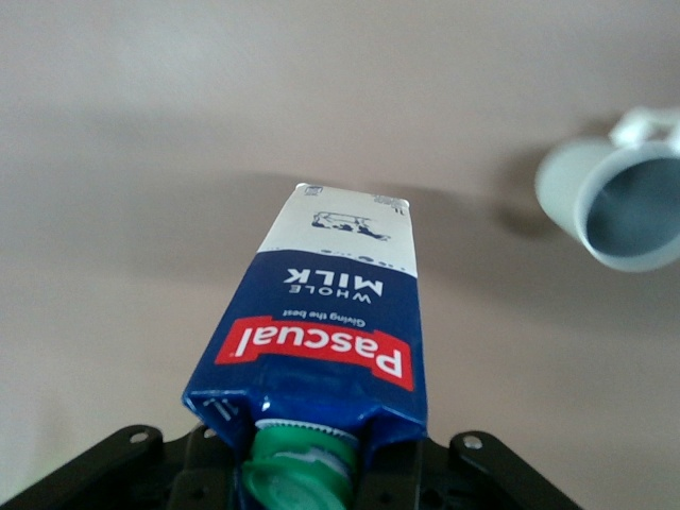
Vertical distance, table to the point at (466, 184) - 0.0 cm
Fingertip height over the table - 25.3 cm
